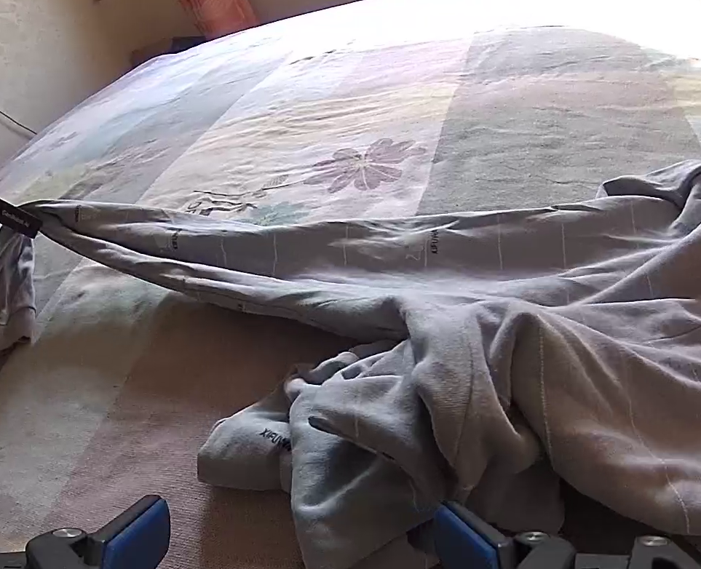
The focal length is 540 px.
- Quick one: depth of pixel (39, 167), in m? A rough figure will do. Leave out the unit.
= 0.98
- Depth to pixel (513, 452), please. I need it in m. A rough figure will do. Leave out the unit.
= 0.17
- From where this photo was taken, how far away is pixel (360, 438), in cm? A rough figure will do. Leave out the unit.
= 18
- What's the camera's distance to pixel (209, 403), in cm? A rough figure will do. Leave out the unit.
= 30
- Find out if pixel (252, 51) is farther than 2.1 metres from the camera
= Nope
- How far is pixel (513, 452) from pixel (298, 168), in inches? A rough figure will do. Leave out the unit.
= 16
